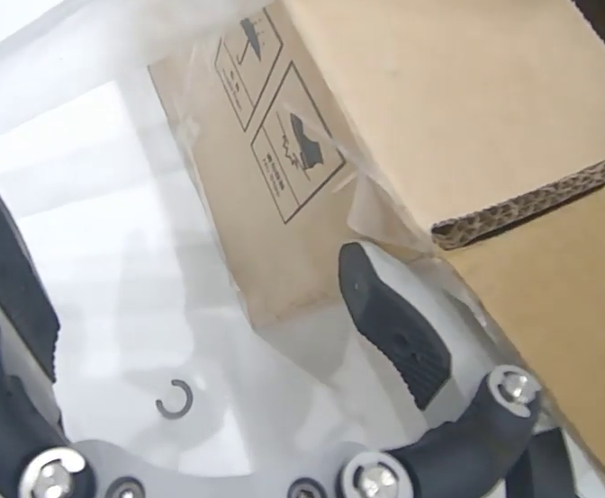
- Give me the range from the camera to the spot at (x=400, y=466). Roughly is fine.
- 7 cm
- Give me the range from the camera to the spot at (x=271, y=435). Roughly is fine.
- 24 cm
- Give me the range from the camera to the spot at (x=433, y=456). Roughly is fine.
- 7 cm
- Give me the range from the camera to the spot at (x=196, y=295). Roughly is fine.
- 24 cm
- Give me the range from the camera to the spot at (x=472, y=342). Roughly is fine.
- 10 cm
